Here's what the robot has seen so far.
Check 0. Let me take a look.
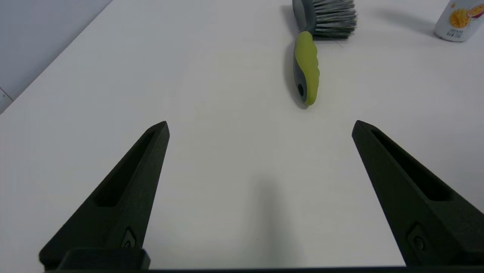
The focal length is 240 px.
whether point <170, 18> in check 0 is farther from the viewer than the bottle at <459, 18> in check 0 Yes
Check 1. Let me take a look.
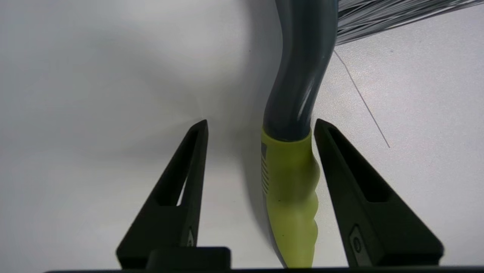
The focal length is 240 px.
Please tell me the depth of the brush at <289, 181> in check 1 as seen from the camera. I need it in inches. 4.6 in
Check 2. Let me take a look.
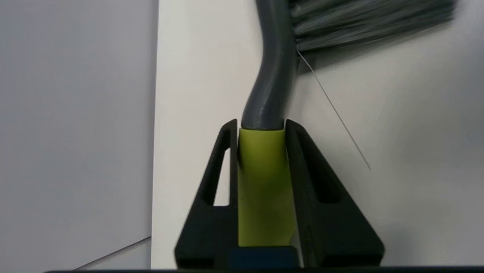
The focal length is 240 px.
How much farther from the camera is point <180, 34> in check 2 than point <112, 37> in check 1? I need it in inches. 2.9 in
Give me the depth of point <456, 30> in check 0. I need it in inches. 13.5 in
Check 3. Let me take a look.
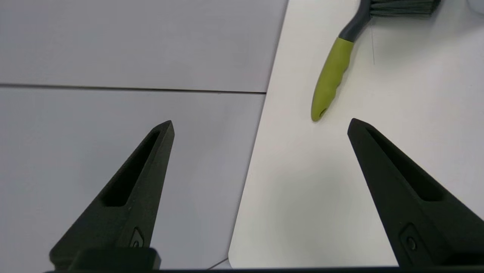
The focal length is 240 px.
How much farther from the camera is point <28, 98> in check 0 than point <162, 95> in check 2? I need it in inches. 3.4 in
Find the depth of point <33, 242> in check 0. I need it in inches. 6.9 in
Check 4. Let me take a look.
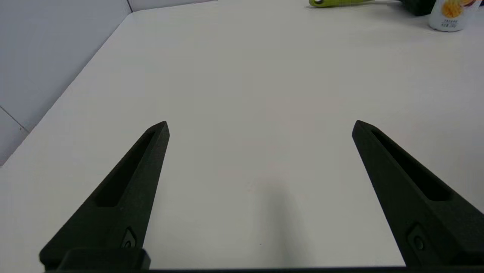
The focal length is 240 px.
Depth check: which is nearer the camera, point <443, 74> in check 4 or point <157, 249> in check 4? Point <157, 249> in check 4
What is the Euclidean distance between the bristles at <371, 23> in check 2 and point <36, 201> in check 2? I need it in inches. 8.7 in
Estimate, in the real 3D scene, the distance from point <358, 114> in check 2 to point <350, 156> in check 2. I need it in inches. 0.8 in
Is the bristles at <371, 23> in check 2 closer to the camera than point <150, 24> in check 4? Yes
